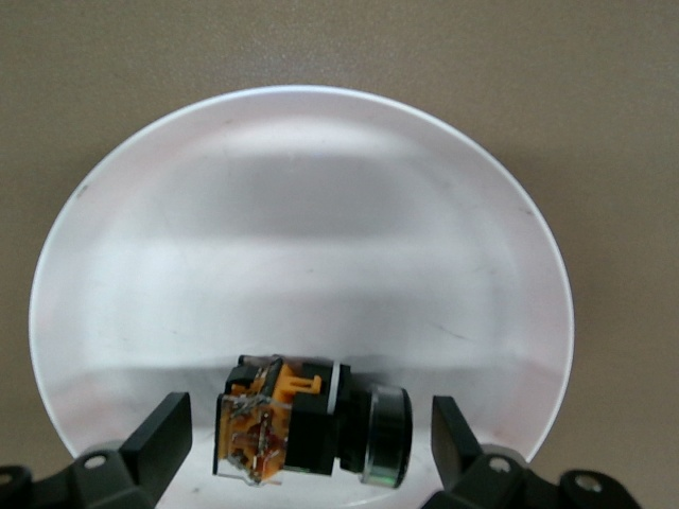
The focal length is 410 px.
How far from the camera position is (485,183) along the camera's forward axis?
131 millimetres

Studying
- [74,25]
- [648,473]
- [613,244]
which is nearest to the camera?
[74,25]

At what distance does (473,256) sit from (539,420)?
0.066m

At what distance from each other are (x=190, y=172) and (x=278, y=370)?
0.076 meters

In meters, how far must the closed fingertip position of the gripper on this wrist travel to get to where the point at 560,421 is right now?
0.106

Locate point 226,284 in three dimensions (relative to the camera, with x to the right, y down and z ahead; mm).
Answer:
(-42, 10, 150)

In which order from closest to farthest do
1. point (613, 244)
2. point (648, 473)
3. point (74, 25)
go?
point (74, 25) < point (613, 244) < point (648, 473)

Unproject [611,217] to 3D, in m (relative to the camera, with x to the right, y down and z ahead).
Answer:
(0.099, -0.014, 0.149)

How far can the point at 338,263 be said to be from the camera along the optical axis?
14.9 cm

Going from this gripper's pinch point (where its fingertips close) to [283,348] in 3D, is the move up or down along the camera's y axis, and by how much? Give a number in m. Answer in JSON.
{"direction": "up", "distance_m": 0.024}

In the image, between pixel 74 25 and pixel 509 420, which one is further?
pixel 509 420

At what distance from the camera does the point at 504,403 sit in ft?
0.527

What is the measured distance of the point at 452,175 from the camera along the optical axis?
134 mm

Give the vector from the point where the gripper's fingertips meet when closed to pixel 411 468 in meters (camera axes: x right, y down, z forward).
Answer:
(0.040, 0.032, 0.012)

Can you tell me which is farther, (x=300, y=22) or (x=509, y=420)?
(x=509, y=420)

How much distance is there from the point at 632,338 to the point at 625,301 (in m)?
0.017

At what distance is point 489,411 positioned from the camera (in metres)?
0.164

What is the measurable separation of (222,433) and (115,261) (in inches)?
2.75

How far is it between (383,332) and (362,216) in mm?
46

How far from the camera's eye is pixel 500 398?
0.529ft

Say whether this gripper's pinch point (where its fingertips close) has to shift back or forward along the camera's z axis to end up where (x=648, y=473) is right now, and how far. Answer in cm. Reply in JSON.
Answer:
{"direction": "forward", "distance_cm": 2.0}

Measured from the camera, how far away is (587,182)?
14.5cm

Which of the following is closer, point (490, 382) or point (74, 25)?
point (74, 25)

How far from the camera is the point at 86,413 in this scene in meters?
0.151

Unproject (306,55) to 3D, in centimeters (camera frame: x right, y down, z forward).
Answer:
(-1.2, -6.4, 13.1)

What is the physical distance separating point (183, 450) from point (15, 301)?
3.31 inches

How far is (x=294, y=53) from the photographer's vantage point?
131mm
